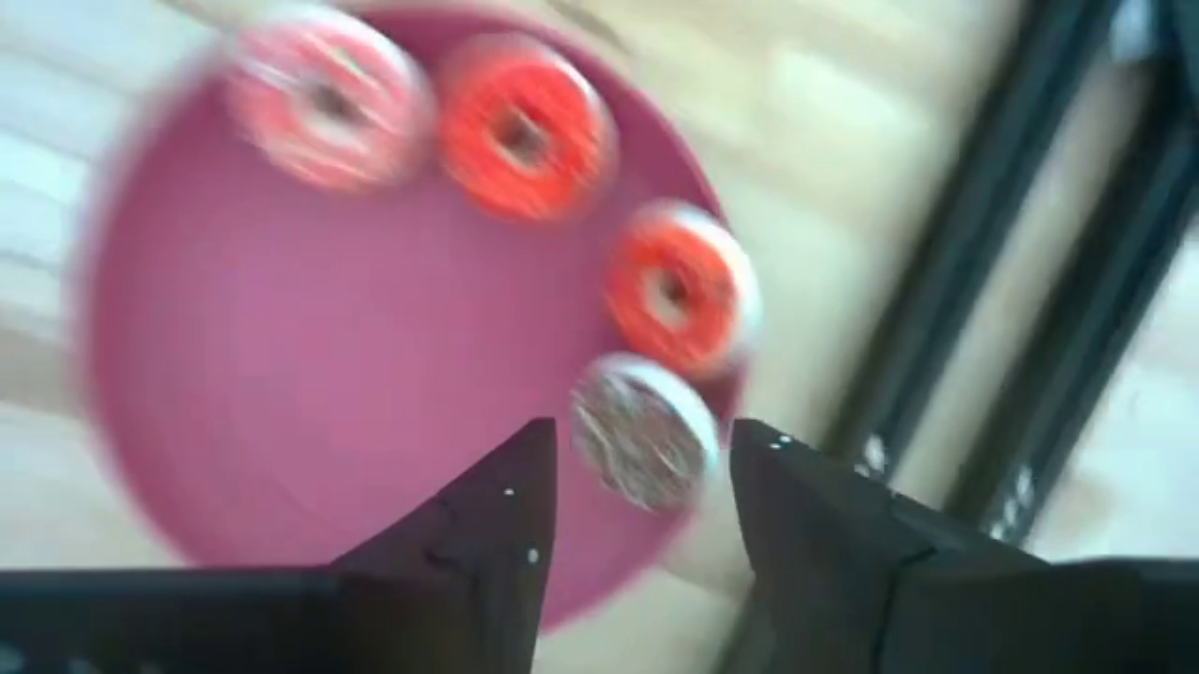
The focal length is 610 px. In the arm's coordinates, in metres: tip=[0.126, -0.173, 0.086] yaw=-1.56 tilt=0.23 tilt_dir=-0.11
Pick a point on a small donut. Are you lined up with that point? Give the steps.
Small donut: pixel (643, 424)
Spot straight below the gripper: (625, 377)
Error right in the picture ≈ 0.005 m
Error up in the picture ≈ -0.013 m
Picture right, in the arm's axes = (cos(yaw), sin(yaw)) = (cos(-1.56), sin(-1.56)) = (0.011, -1.000)
Picture up, in the arm's axes = (-sin(yaw), cos(yaw)) = (1.000, 0.011)
Move = error right * picture right + error up * picture up = 0.005 * (0.011, -1.000) + (-0.013) * (1.000, 0.011) = (-0.013, -0.005) m
Goal = tip + move = (0.126, -0.173) + (-0.013, -0.005) = (0.113, -0.178) m
Length of the move = sqrt((-0.013)^2 + (-0.005)^2) = 0.014 m
Lined up (within 0.02 m)? 0.014 < 0.02, so yes
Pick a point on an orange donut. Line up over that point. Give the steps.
Orange donut: pixel (527, 122)
Spot straight below the gripper: (625, 377)
Error right in the picture ≈ -0.027 m
Error up in the picture ≈ 0.071 m
Picture right, in the arm's axes = (cos(yaw), sin(yaw)) = (cos(-1.56), sin(-1.56)) = (0.011, -1.000)
Picture up, in the arm's axes = (-sin(yaw), cos(yaw)) = (1.000, 0.011)
Move = error right * picture right + error up * picture up = -0.027 * (0.011, -1.000) + 0.071 * (1.000, 0.011) = (0.071, 0.028) m
Goal = tip + move = (0.126, -0.173) + (0.071, 0.028) = (0.197, -0.145) m
Length of the move = sqrt(0.071^2 + 0.028^2) = 0.076 m
Lined up before the move (within 0.02 m)? 0.076 >= 0.02, so no
